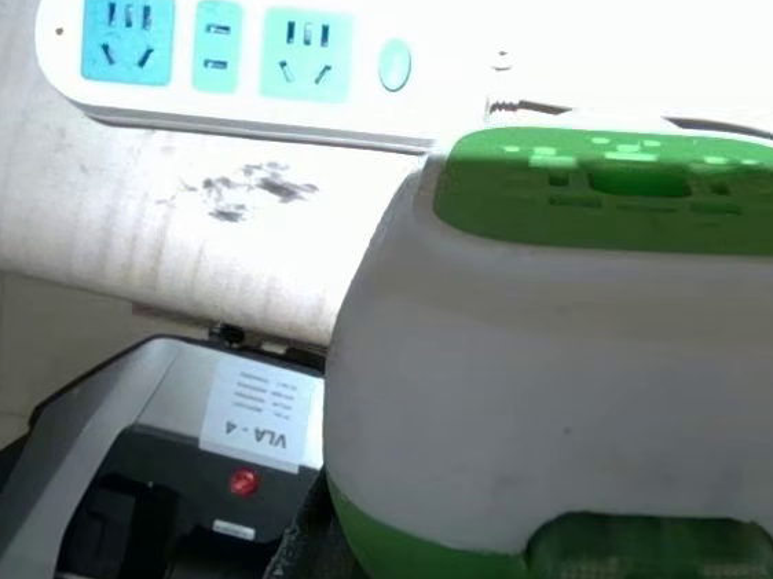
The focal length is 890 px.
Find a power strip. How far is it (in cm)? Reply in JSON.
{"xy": [246, 59], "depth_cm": 34.1}
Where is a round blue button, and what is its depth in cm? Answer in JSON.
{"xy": [392, 59], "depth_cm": 34.6}
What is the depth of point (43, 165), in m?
0.370
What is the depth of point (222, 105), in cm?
34.3
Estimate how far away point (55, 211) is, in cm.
37.1
